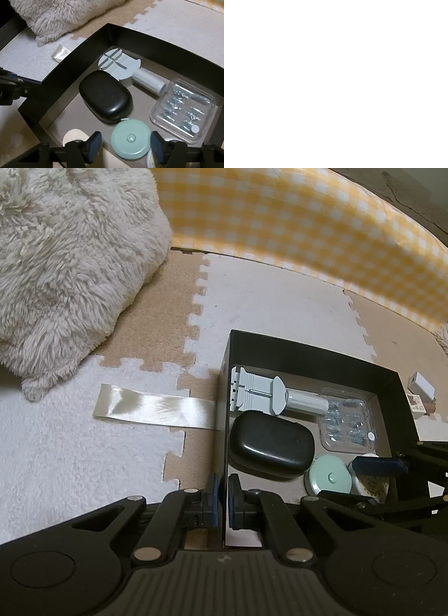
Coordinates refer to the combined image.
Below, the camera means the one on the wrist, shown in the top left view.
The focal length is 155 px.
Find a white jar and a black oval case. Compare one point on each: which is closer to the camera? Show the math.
White jar: pixel (152, 162), depth: about 15.4 cm
Black oval case: pixel (105, 96), depth: about 18.8 cm
Depths: 15.4 < 18.8
Closer: white jar
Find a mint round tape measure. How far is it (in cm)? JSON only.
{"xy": [130, 142], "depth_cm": 17.3}
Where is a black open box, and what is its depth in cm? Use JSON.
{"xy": [165, 43], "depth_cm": 17.8}
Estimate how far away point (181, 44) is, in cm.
26.9
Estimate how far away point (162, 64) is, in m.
0.21
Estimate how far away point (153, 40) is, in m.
0.19
